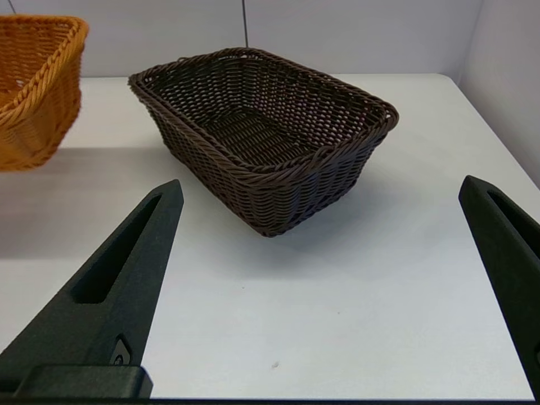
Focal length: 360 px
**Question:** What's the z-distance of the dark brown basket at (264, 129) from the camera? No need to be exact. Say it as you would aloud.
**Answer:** Five hundred thirty-three millimetres.

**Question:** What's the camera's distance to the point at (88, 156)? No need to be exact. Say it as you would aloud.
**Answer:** Five hundred thirty-four millimetres.

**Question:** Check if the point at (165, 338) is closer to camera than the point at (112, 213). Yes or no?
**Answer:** Yes.

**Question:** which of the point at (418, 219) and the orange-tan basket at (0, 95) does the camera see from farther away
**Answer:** The orange-tan basket at (0, 95).

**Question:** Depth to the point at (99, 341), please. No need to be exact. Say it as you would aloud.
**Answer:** Seventy-one millimetres.

